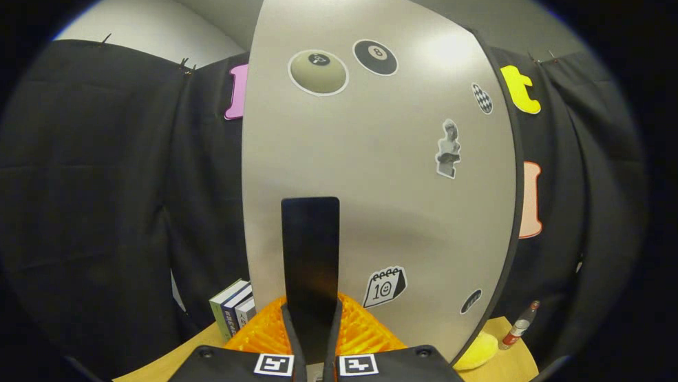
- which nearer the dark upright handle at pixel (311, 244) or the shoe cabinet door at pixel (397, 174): The dark upright handle.
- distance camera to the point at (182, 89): 91.4 cm.
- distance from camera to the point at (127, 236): 58.6 cm.
